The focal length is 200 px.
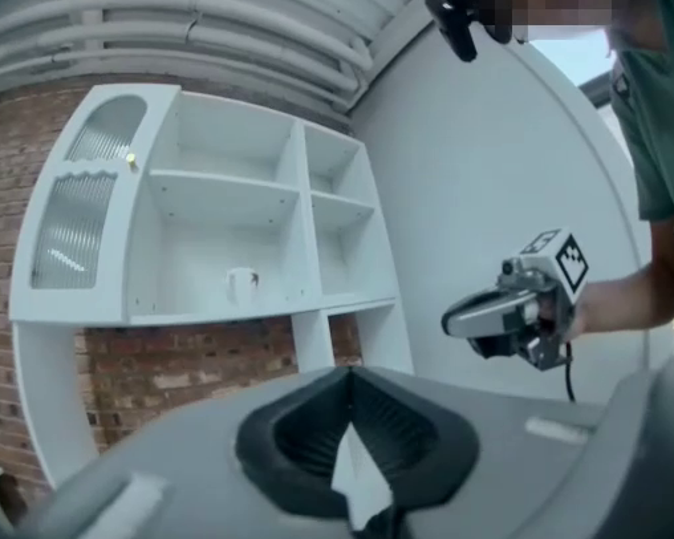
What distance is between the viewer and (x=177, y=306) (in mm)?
485

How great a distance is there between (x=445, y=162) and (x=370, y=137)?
540mm

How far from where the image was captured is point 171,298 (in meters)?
0.48

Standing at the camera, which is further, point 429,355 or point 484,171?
point 429,355

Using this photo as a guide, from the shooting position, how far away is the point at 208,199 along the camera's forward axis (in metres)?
0.44

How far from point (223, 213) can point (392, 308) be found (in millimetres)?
563

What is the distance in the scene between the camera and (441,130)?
70.6 cm

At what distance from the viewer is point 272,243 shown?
2.196 ft

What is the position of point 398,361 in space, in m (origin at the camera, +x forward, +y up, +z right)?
(0.551, -0.275, 0.183)

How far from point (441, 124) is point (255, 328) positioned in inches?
43.91

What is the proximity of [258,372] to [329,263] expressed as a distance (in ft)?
1.55

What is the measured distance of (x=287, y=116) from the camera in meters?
0.56

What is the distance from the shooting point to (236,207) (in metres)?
0.51

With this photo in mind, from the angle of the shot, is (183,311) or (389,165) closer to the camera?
(183,311)

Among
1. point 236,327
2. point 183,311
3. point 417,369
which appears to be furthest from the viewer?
point 417,369

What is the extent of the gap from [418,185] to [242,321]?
90.7cm

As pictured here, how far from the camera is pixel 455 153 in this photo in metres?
0.67

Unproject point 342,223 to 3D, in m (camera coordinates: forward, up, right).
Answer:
(0.715, 0.166, 0.022)

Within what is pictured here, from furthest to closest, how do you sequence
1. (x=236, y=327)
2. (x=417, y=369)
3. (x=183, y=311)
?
(x=417, y=369) > (x=236, y=327) > (x=183, y=311)

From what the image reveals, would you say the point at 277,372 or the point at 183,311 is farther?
the point at 277,372

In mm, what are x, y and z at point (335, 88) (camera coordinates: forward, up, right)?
(941, 1063, -14)

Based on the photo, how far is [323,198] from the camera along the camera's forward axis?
1.799 ft

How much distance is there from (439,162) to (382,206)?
356mm
